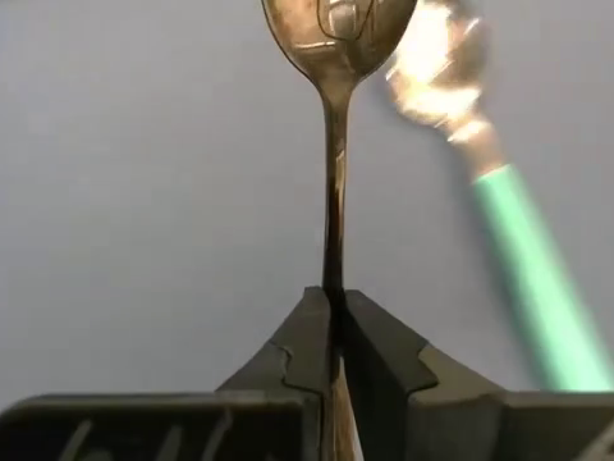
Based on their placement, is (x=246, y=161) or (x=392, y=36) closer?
(x=392, y=36)

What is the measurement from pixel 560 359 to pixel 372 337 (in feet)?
0.402

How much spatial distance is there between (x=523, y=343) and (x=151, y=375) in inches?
5.83

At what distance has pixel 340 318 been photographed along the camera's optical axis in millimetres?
91

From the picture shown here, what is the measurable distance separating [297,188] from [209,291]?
0.055 meters

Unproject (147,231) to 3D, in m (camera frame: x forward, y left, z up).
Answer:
(0.169, 0.066, 0.000)

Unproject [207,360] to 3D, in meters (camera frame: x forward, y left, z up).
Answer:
(0.164, 0.040, -0.052)

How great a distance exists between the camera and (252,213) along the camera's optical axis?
0.169m

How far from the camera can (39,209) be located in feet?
0.560

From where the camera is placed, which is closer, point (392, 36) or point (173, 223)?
point (392, 36)

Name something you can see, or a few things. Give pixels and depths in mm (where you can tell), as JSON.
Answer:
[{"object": "all-silver spoon", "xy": [335, 153]}, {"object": "teal-handled spoon", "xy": [531, 277], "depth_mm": 164}]

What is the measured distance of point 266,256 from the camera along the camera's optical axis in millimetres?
168

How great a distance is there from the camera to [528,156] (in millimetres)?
171

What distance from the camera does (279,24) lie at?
9.4 centimetres

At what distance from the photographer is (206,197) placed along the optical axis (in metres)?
0.170

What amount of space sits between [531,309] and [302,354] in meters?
0.130

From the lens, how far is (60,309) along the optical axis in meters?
0.166
